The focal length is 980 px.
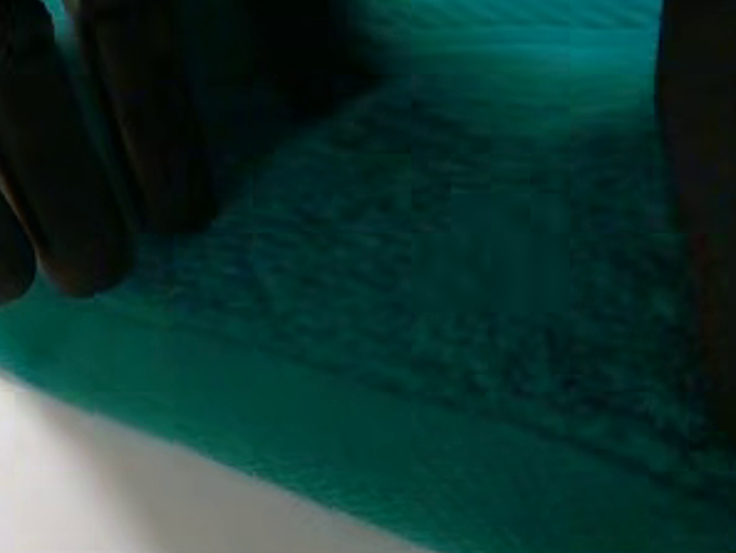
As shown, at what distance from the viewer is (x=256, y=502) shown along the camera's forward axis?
127 mm

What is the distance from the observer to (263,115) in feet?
0.510

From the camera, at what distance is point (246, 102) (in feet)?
0.515

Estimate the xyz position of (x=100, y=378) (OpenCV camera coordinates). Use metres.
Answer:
(-0.042, 0.016, 0.149)

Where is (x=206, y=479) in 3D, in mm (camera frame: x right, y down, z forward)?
(-22, 28, 133)

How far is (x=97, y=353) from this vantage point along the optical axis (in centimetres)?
15.0

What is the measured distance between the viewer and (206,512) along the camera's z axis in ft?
0.425

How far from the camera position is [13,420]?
0.157m

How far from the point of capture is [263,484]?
0.128 metres

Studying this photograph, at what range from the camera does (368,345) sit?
127 millimetres
